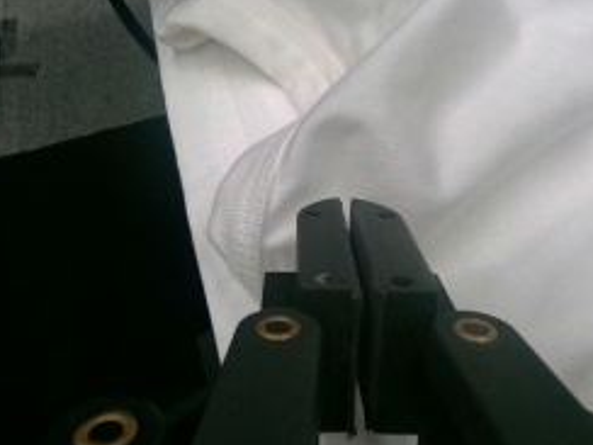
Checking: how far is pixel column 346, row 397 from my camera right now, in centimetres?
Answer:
7.7 cm
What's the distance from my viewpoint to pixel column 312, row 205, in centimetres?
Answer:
10.5 cm
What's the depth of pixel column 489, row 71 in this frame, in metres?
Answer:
0.129 m
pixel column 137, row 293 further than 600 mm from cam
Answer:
No
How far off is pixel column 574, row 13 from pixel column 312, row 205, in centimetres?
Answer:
10.5 cm
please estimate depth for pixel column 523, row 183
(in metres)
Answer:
0.114 m
